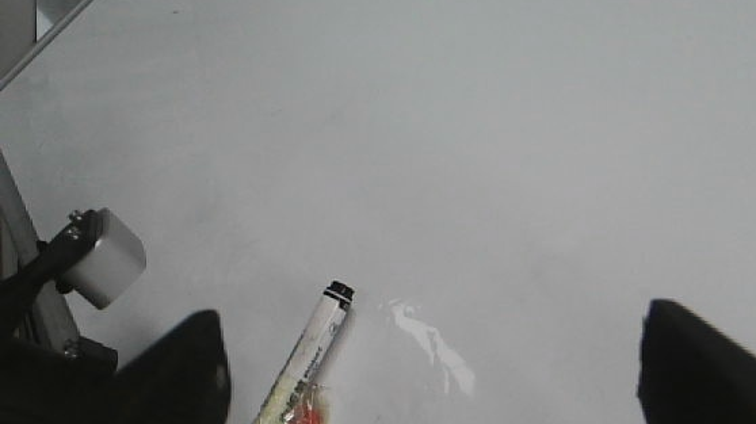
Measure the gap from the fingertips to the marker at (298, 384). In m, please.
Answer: Approximately 0.228 m.
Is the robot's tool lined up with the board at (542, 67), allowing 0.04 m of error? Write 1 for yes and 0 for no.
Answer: 0
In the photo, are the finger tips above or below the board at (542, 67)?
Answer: Below.
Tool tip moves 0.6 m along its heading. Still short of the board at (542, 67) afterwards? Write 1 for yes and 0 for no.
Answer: 0
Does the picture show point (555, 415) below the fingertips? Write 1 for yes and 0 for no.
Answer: 1.
